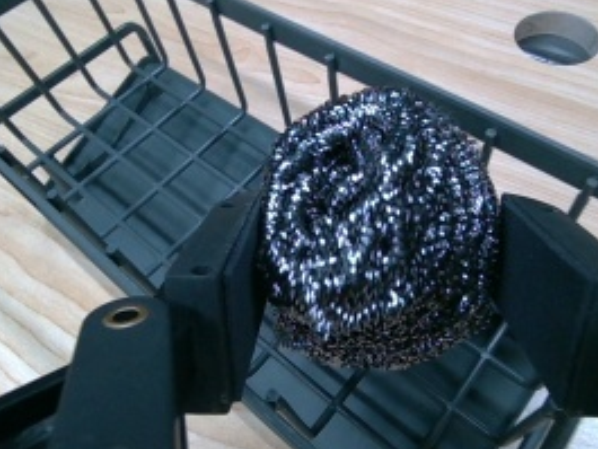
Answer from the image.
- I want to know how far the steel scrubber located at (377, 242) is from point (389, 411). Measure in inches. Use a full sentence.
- Between the steel scrubber located at (377, 242) and point (389, 411), the distance is 3.9 inches.
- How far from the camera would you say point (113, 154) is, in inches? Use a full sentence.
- In this image, the depth of point (113, 154) is roughly 8.5 inches.
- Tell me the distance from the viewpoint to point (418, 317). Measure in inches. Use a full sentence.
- By my estimate, point (418, 317) is 3.4 inches from the camera.
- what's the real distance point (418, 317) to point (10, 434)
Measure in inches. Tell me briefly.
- Straight-line distance, point (418, 317) to point (10, 434): 2.5 inches.
